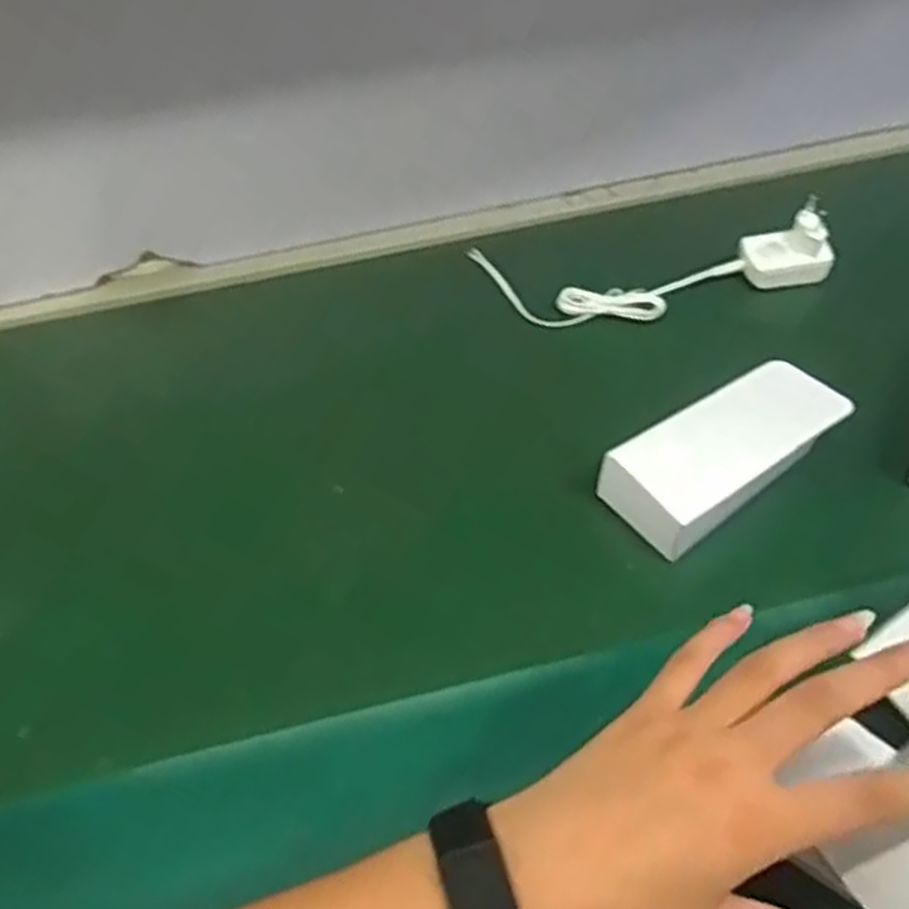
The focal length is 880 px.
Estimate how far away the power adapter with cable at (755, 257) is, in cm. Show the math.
Opposite edges: (504, 294), (831, 243)
Physical size: about 24.3 cm
Apparent size = sqrt((831 - 504)^2 + (294 - 243)^2) = 331 px
Distance from the camera = focal length * physical size / apparent size = 880 * 24.3 / 331 = 64.6 cm
